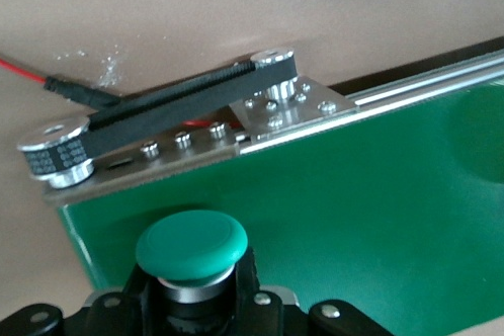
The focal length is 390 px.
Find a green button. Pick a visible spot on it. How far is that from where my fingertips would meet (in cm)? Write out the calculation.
Where the fingertips would meet: pixel (198, 270), depth ≈ 16.4 cm
Green button: pixel (193, 244), depth ≈ 13.0 cm
Forward = object depth - fingertip depth = 13.0 - 16.4 = -3.4 cm
Right of the fingertips ≈ 0.1 cm
Down from the fingertips ≈ -2.2 cm
Distance = √(forward² + right² + down²) = √((-3.4)² + 0.1² + (-2.2)²) = 4.1 cm
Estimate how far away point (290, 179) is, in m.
0.168
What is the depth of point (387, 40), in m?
0.232
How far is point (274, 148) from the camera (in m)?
0.162
